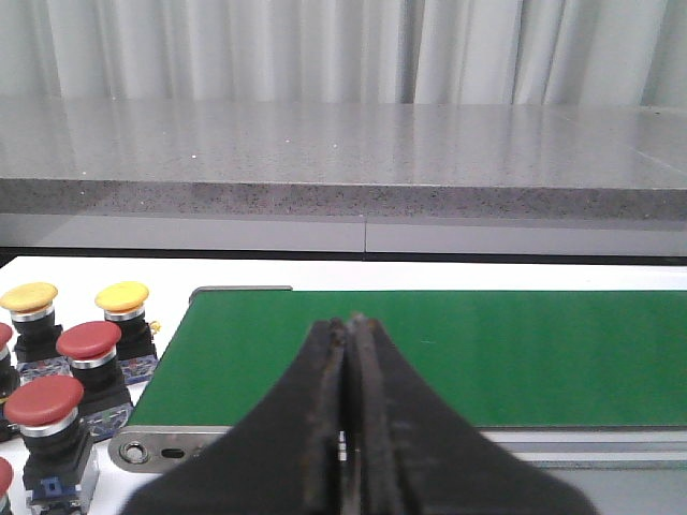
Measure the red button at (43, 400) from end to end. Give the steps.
Physical size ~ 3.7 cm
Endpoints: (8, 400), (79, 400)
Size in the image = 79 - 8 = 71 px
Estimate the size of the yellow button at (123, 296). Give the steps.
Physical size ~ 3.6 cm
Endpoints: (97, 296), (147, 296)
Size in the image = 147 - 97 = 50 px
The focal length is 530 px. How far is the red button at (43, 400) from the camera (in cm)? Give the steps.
Distance from the camera = focal length * physical size / size in the image = 530 * 3.7 / 71 = 27.6 cm
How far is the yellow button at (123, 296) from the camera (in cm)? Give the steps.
Distance from the camera = focal length * physical size / size in the image = 530 * 3.6 / 50 = 38.2 cm
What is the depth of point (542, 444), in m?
0.276
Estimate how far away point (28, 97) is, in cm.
110.1
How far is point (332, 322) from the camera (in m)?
0.118
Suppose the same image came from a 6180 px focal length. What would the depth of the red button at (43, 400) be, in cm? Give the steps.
Distance from the camera = focal length * physical size / size in the image = 6180 * 3.7 / 71 = 322.1 cm
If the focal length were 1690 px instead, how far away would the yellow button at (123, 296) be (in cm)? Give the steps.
Distance from the camera = focal length * physical size / size in the image = 1690 * 3.6 / 50 = 121.7 cm
